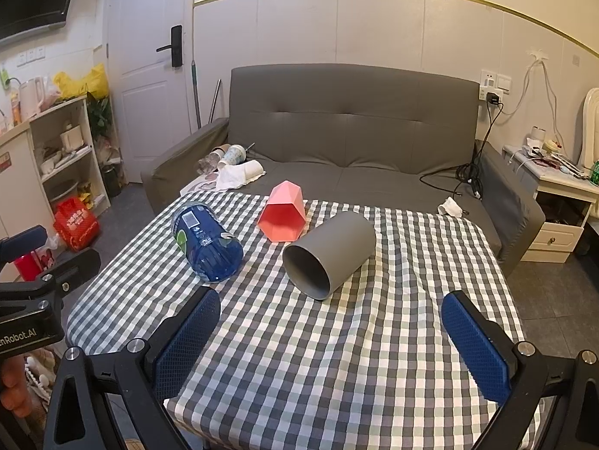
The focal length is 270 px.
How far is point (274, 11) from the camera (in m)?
0.985
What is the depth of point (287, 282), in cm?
31.4
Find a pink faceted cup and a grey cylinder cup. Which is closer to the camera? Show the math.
Pink faceted cup: pixel (284, 211), depth ≈ 37.2 cm
Grey cylinder cup: pixel (330, 253), depth ≈ 26.7 cm
Depths: 26.7 < 37.2
Closer to the camera: grey cylinder cup
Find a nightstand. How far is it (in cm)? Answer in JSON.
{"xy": [557, 191], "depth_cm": 82.8}
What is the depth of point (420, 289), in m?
0.300
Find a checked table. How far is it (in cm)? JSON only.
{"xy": [359, 359], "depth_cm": 22.7}
